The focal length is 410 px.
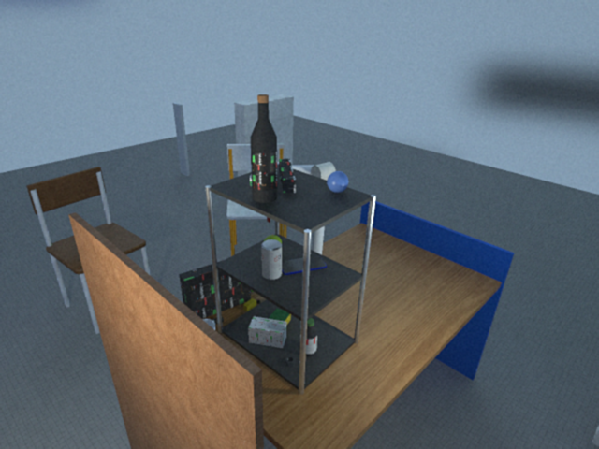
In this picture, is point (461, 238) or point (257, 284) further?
point (461, 238)

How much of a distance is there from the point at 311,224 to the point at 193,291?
69.3 cm

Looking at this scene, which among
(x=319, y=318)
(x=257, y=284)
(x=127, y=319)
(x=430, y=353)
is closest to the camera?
(x=127, y=319)

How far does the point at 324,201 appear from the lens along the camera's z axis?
48.73 inches

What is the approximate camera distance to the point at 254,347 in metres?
1.514

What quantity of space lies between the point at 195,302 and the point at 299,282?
0.481 metres

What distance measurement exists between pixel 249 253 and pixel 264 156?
484 mm

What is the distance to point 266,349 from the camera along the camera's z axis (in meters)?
1.507

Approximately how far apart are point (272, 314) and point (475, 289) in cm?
94.8

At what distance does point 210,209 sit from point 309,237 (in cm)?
42.3

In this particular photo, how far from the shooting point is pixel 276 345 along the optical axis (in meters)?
1.514

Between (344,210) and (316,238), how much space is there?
0.405 meters

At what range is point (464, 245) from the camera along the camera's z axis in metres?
2.011

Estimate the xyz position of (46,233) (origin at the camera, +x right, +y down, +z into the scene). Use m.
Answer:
(-1.489, 0.052, 2.430)

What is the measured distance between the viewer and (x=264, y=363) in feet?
4.783

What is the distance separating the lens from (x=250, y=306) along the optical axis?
67.34 inches

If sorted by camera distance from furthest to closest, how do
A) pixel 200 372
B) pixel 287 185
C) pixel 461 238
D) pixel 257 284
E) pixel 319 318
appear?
pixel 461 238 → pixel 319 318 → pixel 257 284 → pixel 287 185 → pixel 200 372

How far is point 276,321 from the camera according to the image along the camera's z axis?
5.033 feet

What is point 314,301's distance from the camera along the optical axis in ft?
4.225

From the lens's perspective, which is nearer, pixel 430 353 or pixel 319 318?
pixel 430 353

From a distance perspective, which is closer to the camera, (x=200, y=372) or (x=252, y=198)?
(x=200, y=372)

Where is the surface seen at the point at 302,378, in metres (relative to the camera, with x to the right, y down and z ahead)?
(0.010, 0.491, 1.318)

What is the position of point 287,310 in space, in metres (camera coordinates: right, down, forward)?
(-0.036, 0.260, 1.254)
